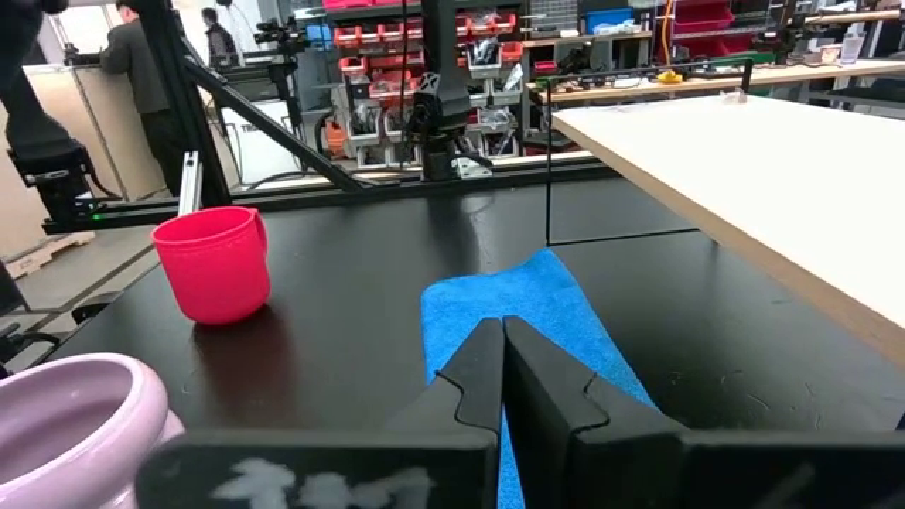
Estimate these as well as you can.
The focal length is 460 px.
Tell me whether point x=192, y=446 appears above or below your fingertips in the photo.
below
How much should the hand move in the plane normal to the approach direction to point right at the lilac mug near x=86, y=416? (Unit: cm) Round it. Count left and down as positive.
18, 9
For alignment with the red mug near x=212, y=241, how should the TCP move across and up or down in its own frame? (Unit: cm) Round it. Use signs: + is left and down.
22, 7
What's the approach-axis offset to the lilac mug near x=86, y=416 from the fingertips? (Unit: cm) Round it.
8
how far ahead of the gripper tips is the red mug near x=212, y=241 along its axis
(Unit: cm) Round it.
27
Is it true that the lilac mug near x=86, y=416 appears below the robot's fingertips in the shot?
yes
